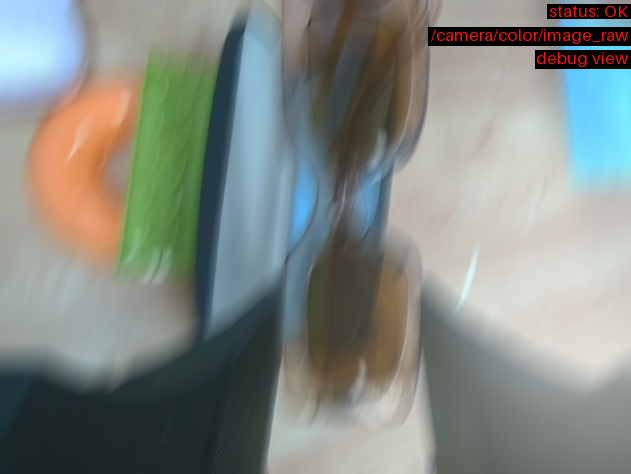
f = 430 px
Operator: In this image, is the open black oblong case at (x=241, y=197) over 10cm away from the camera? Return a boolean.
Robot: true
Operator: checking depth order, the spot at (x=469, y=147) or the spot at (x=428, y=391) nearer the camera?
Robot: spot at (x=428, y=391)
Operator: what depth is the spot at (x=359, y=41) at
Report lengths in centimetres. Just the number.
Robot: 12.8
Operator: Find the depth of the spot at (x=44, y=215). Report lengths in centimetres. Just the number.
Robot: 20.5
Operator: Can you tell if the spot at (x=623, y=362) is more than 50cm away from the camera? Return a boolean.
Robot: false
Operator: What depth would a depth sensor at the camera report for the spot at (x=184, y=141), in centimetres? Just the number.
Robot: 20.0
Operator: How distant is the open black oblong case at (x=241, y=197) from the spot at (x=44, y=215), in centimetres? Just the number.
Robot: 9.2
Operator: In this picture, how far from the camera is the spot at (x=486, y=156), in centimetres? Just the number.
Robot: 29.7
